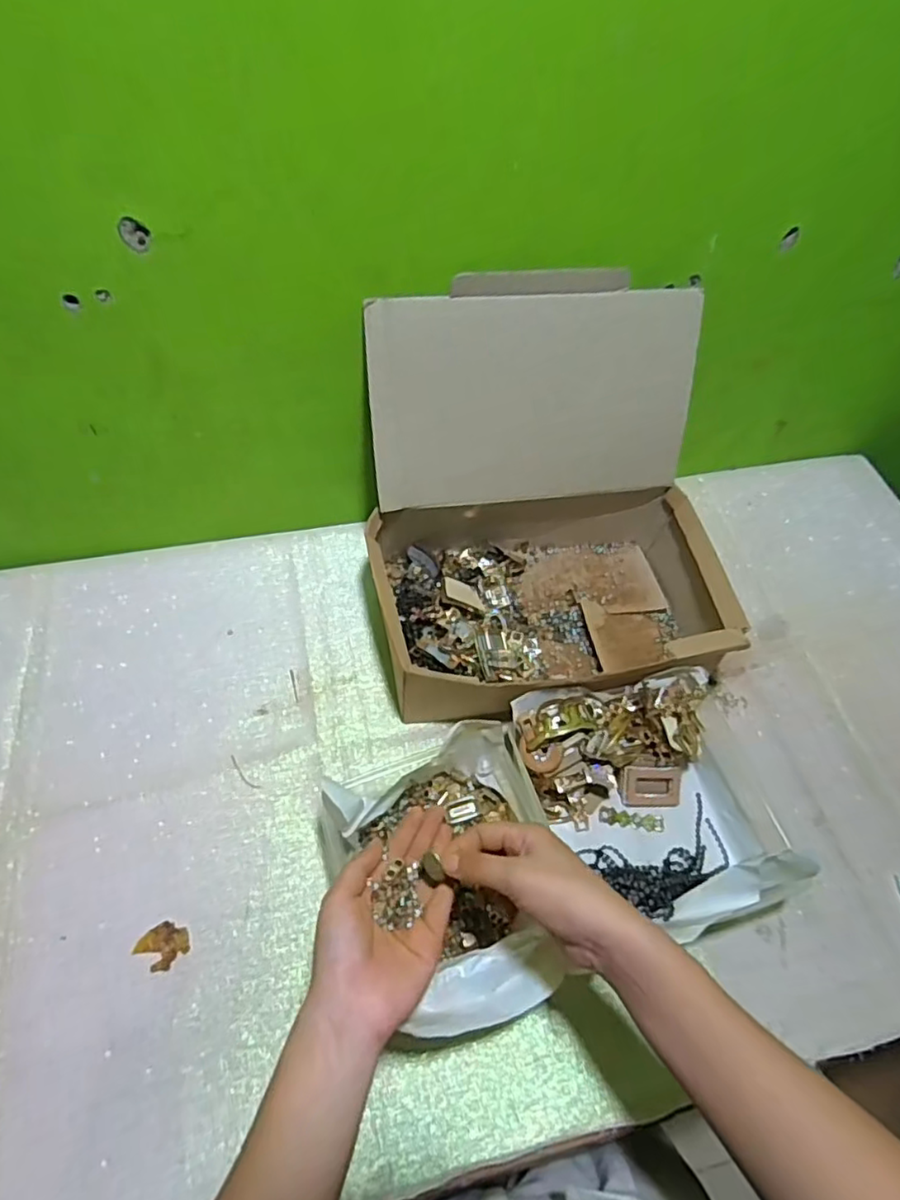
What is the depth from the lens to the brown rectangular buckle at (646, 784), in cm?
58.1
